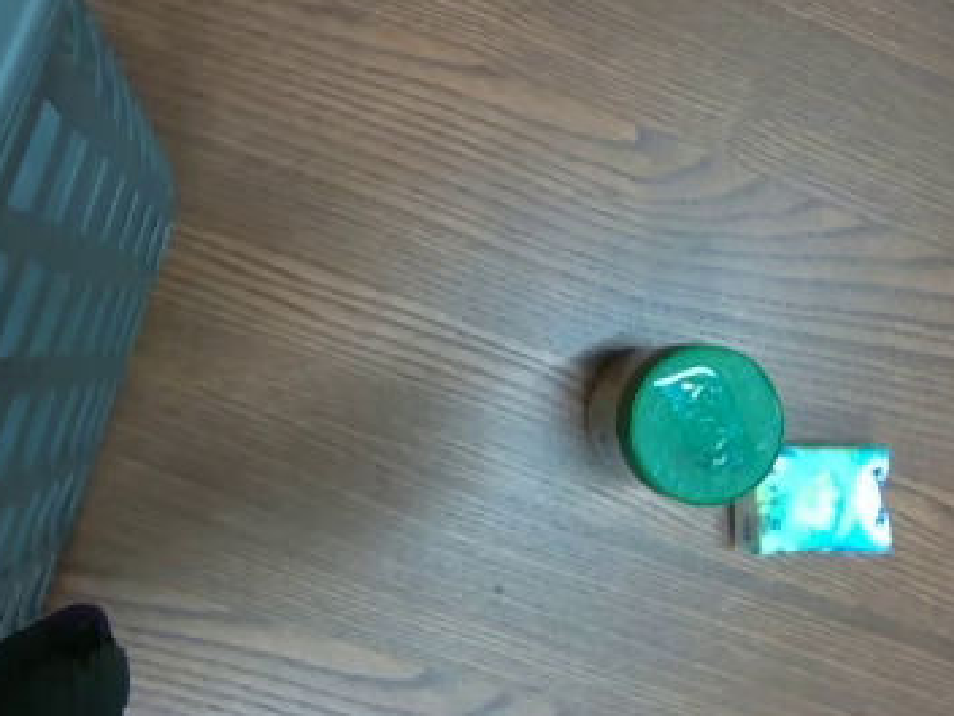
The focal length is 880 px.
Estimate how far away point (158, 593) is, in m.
0.399
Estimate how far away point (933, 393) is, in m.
0.462
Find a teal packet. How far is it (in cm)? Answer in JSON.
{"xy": [814, 509], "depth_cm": 41.6}
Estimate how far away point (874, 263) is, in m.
0.459
